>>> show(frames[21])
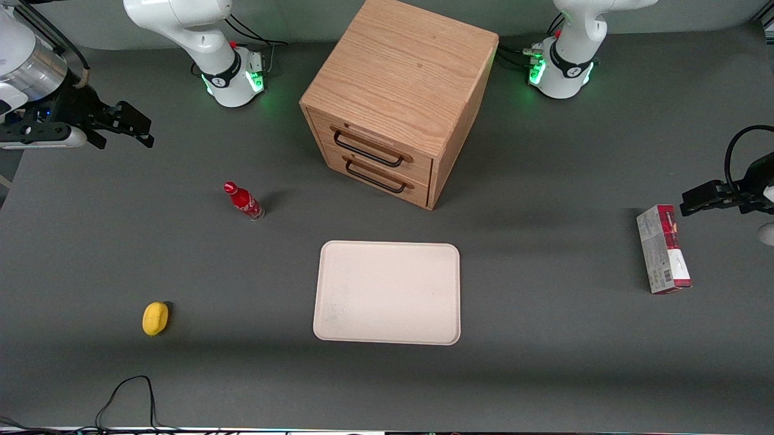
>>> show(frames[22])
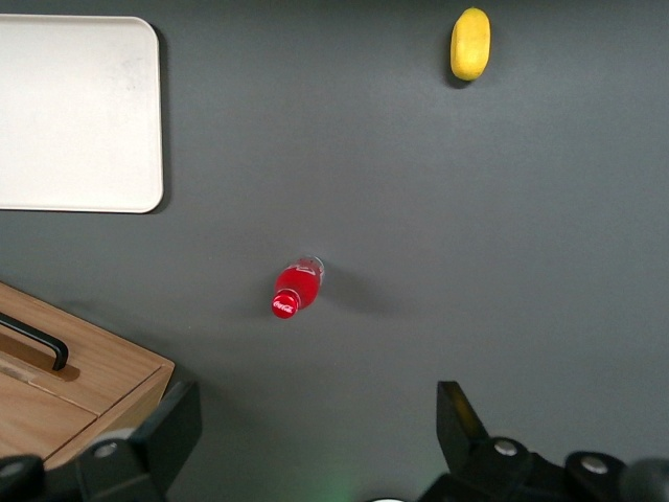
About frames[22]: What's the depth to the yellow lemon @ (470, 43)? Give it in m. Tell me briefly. Depth: 0.508 m.
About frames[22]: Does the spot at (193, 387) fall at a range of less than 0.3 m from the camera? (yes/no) yes
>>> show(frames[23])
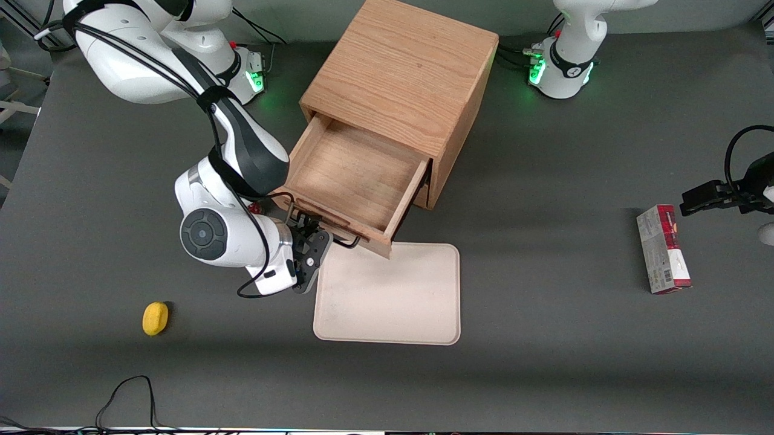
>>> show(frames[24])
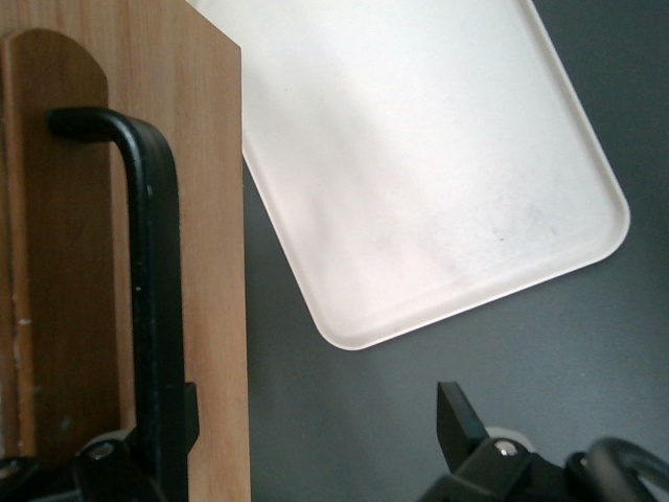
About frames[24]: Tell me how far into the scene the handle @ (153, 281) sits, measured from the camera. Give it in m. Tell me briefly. Looks like 0.102 m.
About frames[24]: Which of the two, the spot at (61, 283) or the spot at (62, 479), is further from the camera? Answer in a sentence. My answer is the spot at (61, 283).
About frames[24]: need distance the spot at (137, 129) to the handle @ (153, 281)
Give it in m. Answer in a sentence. I'd say 0.041 m.
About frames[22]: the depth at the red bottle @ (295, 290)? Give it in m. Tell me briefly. 0.468 m, roughly.
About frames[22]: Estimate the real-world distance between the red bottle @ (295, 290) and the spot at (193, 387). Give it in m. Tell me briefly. approx 0.321 m
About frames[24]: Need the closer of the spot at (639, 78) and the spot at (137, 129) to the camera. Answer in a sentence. The spot at (137, 129) is in front.
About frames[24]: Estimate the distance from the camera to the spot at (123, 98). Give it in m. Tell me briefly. 0.143 m.
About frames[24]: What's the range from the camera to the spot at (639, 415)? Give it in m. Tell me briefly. Close to 0.322 m.
